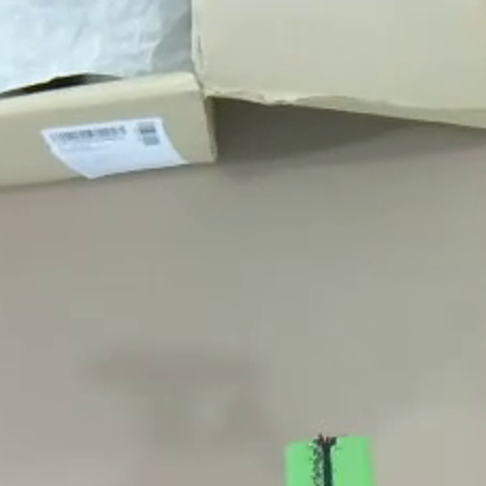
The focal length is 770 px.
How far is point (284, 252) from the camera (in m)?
0.392
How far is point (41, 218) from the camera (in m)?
0.386
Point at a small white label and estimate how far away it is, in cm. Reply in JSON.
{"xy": [109, 143], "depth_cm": 32.7}
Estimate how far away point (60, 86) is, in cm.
29.7
